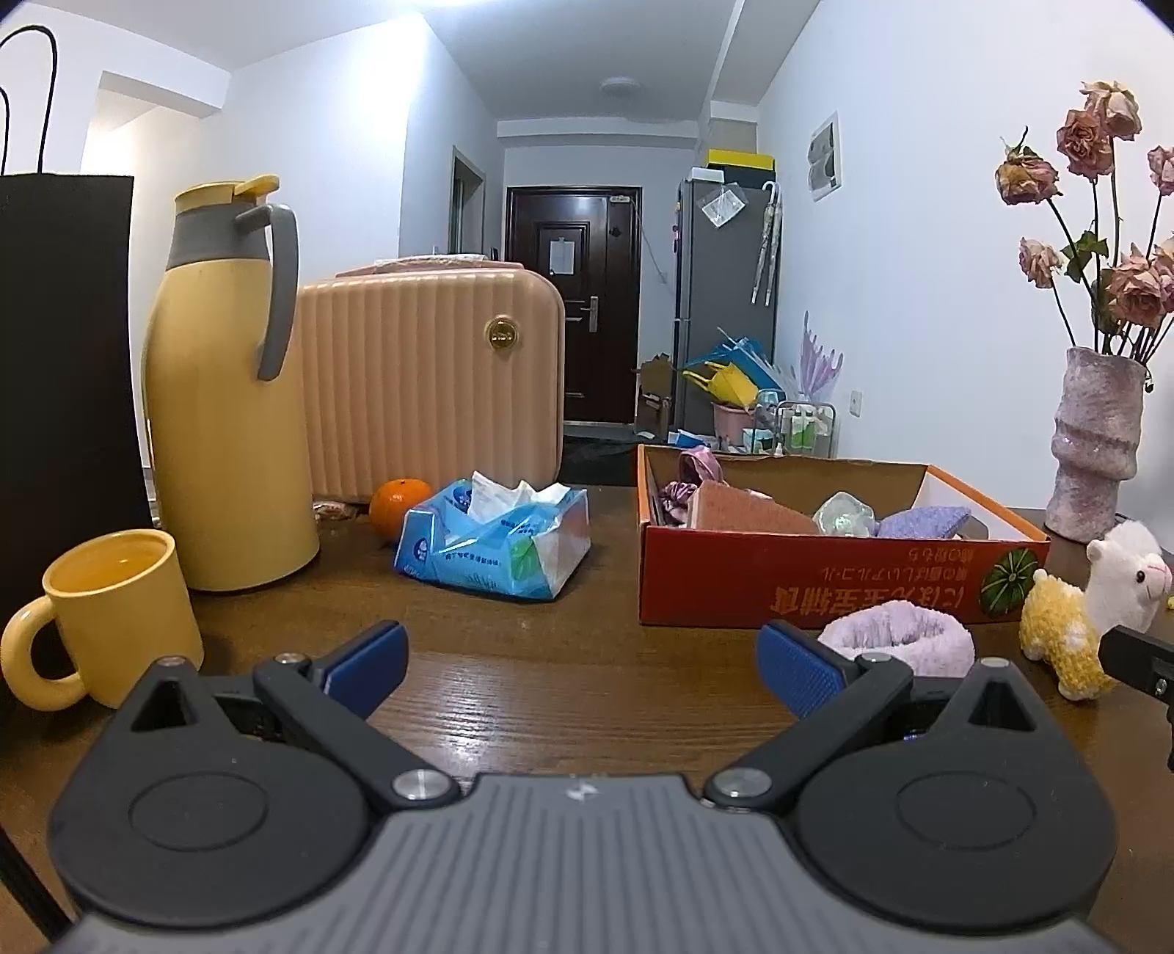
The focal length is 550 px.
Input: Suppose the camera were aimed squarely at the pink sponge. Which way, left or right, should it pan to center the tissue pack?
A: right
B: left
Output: B
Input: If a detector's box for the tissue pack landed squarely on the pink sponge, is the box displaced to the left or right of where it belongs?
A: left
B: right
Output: B
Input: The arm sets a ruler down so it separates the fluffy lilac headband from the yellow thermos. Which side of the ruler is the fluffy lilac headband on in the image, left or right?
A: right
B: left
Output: A
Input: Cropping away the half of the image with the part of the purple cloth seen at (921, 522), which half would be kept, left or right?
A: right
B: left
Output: B
